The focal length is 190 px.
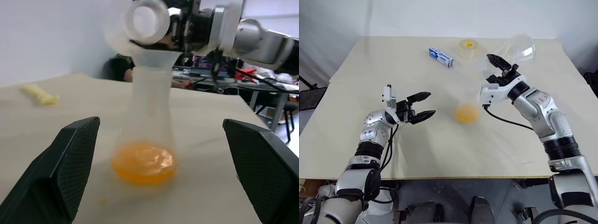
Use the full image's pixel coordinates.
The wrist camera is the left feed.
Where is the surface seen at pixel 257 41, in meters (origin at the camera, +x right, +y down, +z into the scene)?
(0.165, -0.106, 0.274)

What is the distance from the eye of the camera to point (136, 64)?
0.20 m

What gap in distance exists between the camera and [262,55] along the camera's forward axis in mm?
283

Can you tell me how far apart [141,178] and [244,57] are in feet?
0.80

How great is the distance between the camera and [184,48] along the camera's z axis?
252 millimetres

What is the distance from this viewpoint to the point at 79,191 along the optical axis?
0.07 metres

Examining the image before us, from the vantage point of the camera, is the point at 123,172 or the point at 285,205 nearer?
the point at 285,205

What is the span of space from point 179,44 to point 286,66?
18.2 centimetres

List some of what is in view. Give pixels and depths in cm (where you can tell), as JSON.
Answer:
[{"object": "clear funnel", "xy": [154, 56]}, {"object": "bottle", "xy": [149, 112]}, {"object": "small orange drop", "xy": [101, 201]}, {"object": "pale yellow stick", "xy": [39, 93], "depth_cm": 50.9}]

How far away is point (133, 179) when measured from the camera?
0.726 ft

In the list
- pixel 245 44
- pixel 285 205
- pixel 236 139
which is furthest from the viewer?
pixel 245 44

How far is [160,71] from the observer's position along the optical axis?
0.19 m

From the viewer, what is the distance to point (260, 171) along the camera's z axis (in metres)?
0.07

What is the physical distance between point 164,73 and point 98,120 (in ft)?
0.37

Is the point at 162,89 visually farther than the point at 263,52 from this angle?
No

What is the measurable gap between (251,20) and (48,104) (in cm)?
47.2

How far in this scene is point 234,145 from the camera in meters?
0.09

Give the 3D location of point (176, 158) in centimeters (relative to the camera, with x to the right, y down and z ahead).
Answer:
(4.1, 6.9, 27.0)
